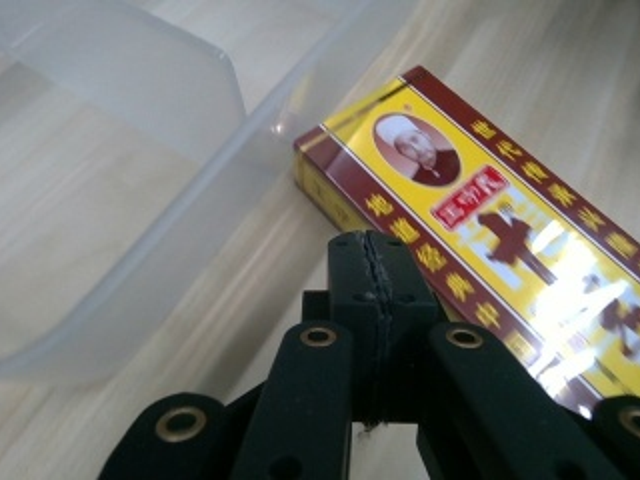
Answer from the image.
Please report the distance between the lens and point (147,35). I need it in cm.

13.3 cm

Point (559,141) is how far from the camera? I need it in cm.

17.4 cm

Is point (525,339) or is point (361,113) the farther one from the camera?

point (361,113)

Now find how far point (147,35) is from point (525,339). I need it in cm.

13.9 cm

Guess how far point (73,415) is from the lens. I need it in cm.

12.2 cm

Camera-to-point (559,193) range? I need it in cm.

12.8 cm

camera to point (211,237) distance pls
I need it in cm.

13.1 cm

